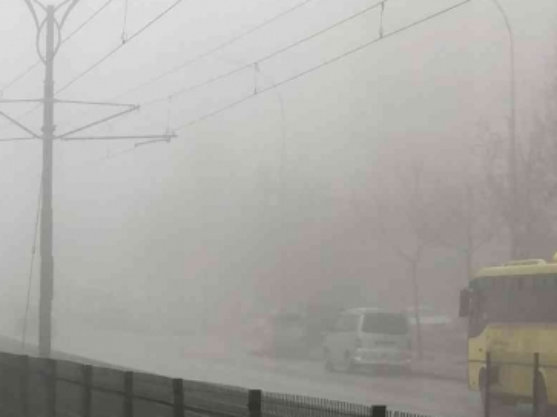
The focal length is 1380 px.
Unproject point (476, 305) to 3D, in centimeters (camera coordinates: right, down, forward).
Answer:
(413, 204, 2912)

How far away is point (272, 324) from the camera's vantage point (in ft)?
178

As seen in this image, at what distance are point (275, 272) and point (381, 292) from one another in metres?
8.06

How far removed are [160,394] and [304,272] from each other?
62297mm

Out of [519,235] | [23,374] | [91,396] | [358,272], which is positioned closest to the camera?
[91,396]

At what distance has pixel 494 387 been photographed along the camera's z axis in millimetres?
24382

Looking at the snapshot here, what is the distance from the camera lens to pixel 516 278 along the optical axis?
2772 cm

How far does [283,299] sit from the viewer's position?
5892 centimetres

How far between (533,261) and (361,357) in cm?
1316

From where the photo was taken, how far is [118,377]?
1118cm

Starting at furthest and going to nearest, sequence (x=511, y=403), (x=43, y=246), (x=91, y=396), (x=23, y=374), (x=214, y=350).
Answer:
1. (x=214, y=350)
2. (x=43, y=246)
3. (x=511, y=403)
4. (x=23, y=374)
5. (x=91, y=396)

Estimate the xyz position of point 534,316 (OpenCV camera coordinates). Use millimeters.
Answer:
(4904, 2075, 26767)

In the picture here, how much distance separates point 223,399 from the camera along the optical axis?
29.4ft

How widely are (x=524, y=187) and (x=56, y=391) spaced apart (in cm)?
3741

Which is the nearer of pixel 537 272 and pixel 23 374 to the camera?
pixel 23 374

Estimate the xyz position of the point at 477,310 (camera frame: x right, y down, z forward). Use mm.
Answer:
(4164, 2135, 29138)

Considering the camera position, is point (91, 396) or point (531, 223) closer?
point (91, 396)

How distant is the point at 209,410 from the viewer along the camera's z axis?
8928mm

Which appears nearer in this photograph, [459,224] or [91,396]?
[91,396]

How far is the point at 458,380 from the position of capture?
1528 inches

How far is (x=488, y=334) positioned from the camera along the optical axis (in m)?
28.8

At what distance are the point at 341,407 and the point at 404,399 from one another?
24403 mm

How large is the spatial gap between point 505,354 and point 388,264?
45.2m
